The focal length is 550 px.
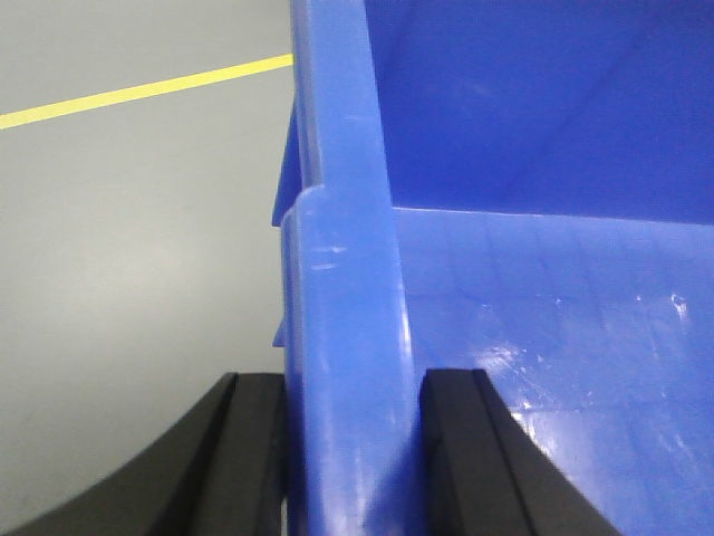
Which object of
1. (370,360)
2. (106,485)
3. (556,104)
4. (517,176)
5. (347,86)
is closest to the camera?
(106,485)

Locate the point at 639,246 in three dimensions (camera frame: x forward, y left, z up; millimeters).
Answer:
(361, -194, -2)

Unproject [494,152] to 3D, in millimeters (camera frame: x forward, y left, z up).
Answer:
(291, -81, 48)

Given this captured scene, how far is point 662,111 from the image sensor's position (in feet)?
0.89

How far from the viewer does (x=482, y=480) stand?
78mm

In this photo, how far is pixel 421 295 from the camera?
315 millimetres

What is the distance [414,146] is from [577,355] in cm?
15.4

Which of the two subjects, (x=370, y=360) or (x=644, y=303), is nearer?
(x=370, y=360)

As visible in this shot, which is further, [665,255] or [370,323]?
[665,255]

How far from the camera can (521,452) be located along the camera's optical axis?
0.08 m

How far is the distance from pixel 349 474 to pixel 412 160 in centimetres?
21.7

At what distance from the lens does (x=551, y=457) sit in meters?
0.30

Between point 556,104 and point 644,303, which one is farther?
point 644,303

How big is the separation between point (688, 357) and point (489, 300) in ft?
0.43

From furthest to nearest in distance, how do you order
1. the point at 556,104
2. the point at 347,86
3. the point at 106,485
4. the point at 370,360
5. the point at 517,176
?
the point at 517,176 > the point at 556,104 > the point at 347,86 > the point at 370,360 > the point at 106,485

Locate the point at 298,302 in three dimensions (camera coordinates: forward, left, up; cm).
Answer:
(10.5, 0.8, -1.1)

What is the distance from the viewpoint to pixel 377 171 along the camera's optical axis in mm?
116

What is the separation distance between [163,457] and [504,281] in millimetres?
273

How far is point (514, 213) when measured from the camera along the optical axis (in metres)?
0.35

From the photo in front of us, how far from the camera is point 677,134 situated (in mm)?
302

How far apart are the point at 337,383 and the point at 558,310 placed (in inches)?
10.39

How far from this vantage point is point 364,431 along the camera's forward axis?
0.304 feet

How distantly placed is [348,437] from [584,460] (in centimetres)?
24.3
